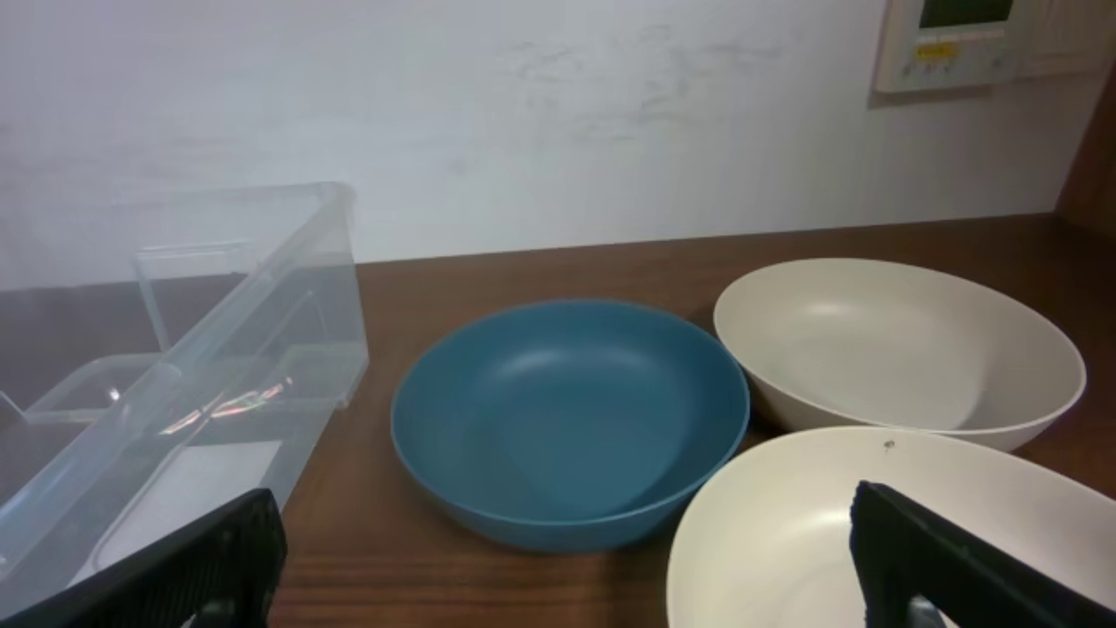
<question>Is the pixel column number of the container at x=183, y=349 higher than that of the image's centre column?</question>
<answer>no</answer>
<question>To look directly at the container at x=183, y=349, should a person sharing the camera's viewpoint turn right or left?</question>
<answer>left</answer>
